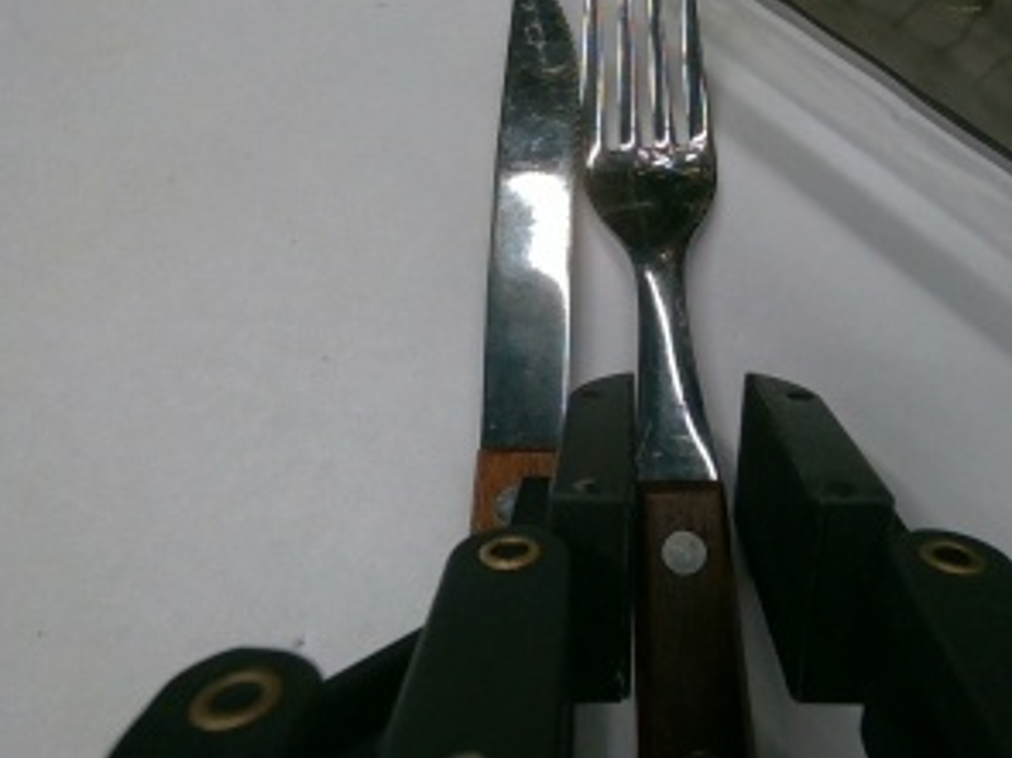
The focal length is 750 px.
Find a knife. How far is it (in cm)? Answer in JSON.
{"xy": [526, 337], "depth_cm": 11.9}
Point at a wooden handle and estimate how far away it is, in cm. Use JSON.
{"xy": [698, 749], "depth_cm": 7.4}
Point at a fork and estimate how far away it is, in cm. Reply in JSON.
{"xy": [653, 145], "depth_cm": 13.5}
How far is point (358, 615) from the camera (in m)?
0.103
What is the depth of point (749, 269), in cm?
12.7
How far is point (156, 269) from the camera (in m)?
0.128
